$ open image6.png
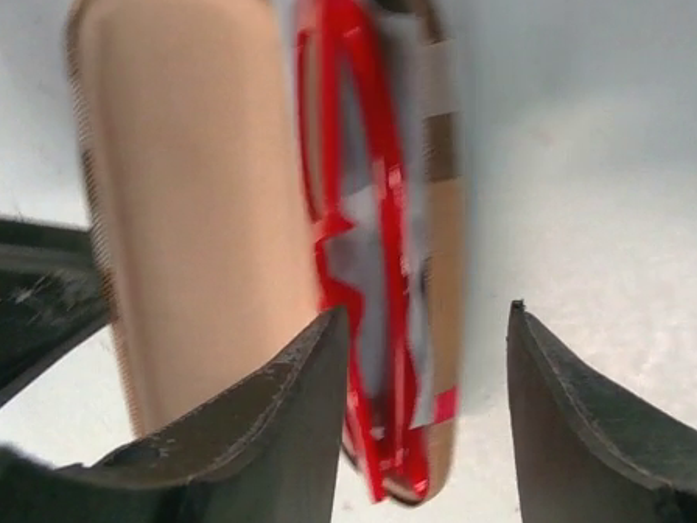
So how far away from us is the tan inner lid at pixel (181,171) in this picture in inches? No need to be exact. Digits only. 8
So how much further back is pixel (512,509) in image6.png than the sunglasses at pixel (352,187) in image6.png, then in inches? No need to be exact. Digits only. 2
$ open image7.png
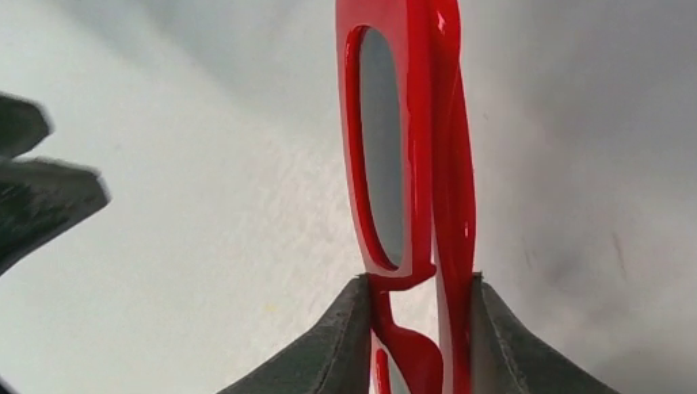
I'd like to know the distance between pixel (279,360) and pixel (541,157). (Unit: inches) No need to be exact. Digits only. 4
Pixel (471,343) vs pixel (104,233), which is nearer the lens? pixel (471,343)
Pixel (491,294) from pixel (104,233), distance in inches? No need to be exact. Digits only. 8
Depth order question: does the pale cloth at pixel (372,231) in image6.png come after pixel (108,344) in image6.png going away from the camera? no
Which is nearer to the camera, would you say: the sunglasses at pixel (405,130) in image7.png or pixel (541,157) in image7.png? sunglasses at pixel (405,130) in image7.png
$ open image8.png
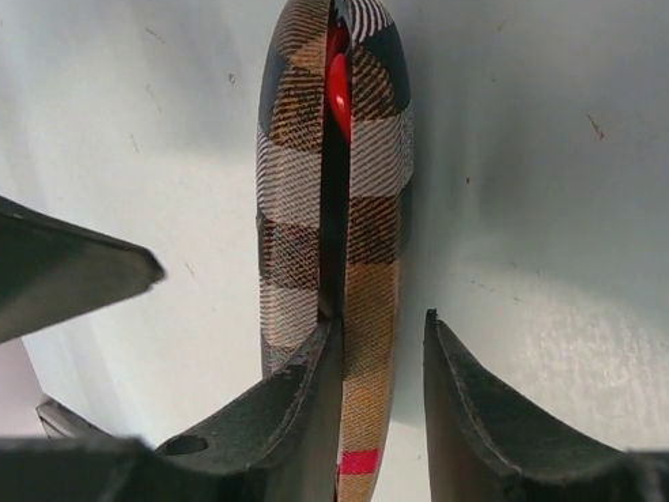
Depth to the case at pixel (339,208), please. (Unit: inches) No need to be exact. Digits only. 5
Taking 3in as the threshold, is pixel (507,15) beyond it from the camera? yes
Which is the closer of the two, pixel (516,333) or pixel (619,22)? pixel (619,22)
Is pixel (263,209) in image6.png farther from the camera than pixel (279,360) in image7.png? yes
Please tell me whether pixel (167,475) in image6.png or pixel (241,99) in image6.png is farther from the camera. pixel (241,99) in image6.png
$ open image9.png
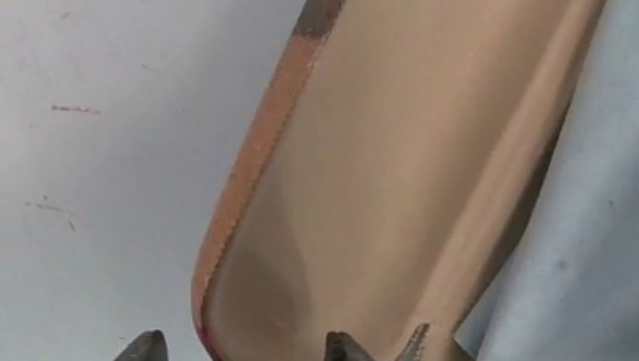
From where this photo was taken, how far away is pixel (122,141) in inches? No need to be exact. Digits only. 8
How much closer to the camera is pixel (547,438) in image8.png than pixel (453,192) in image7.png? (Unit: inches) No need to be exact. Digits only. 2
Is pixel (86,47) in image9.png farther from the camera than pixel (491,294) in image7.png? yes
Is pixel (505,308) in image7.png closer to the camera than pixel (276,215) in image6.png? yes
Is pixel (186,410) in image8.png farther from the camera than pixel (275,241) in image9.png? yes
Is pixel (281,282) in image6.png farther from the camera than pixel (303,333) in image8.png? yes
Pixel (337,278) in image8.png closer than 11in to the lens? yes
